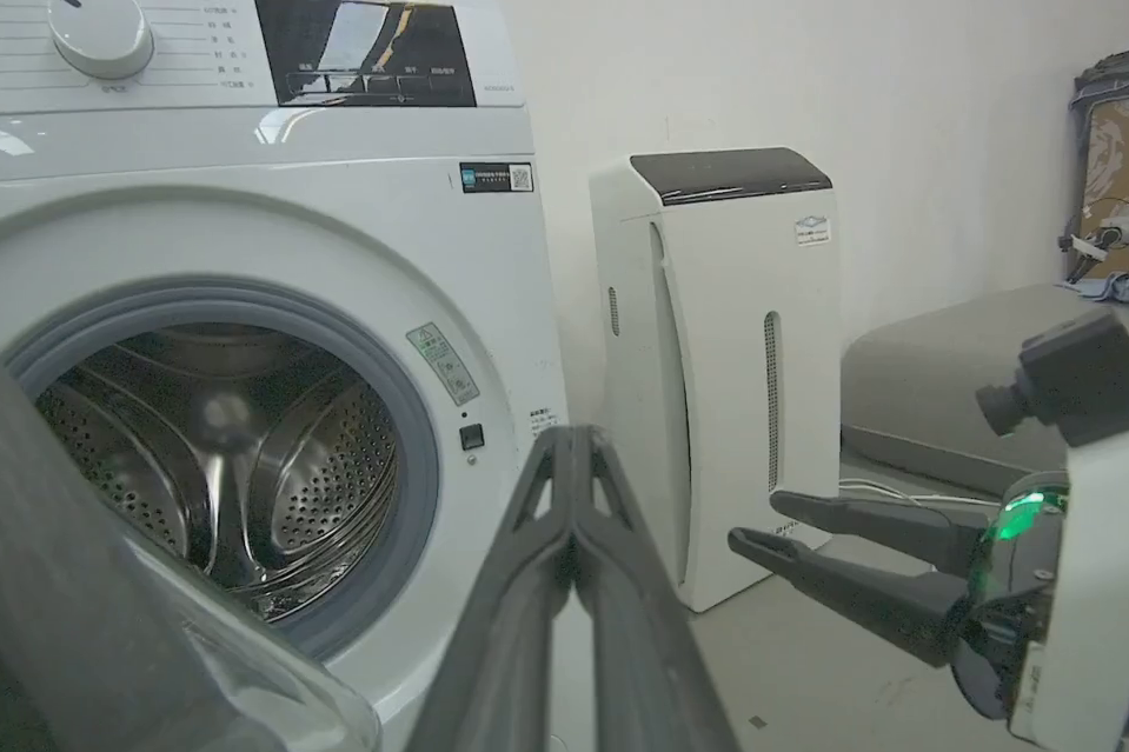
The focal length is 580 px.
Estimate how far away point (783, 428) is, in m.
0.956
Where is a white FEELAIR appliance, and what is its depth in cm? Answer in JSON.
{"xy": [716, 237], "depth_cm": 80.1}
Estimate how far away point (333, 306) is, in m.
0.448
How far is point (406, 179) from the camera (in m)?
0.444
